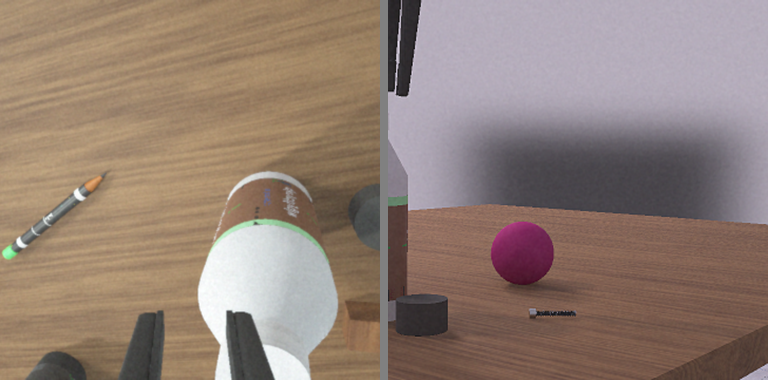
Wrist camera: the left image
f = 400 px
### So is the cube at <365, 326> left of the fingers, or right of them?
right

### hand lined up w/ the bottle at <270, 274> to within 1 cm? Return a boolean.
false

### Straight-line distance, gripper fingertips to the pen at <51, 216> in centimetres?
21.7 cm

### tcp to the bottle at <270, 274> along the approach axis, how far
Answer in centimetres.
4.4 cm

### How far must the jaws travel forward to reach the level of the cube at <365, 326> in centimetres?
12.5 cm

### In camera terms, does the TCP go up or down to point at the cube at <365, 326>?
down

